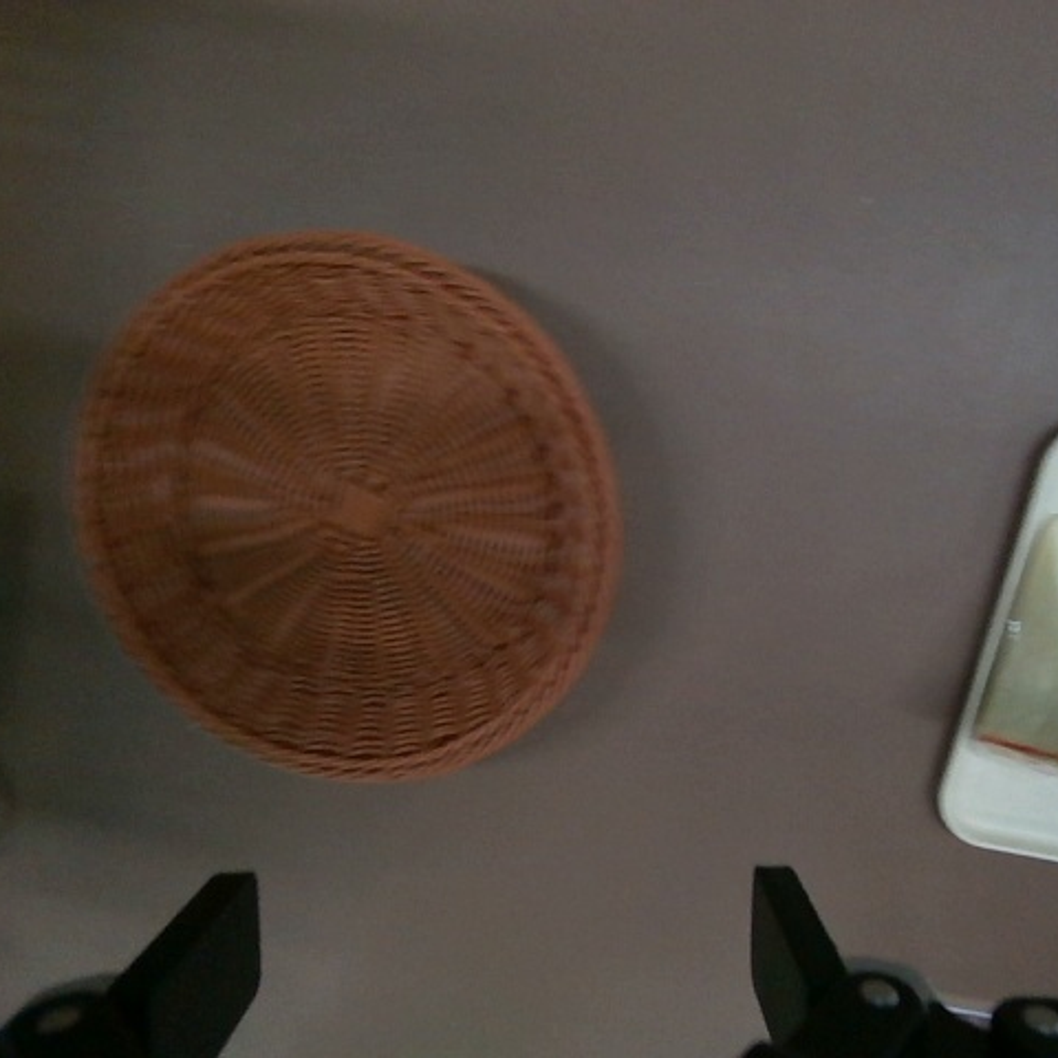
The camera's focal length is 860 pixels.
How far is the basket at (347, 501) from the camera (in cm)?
46.1
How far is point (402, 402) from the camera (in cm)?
46.9
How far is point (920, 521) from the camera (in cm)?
48.4
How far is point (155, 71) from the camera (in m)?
0.45
